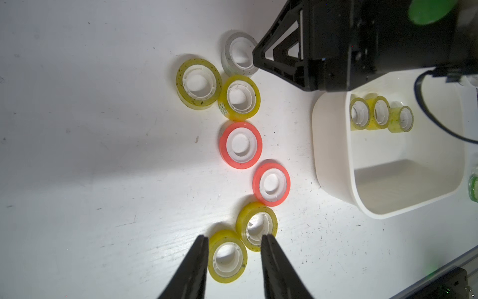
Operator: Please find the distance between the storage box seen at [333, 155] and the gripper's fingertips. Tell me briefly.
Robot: The storage box seen at [333, 155] is 6.2 in away.
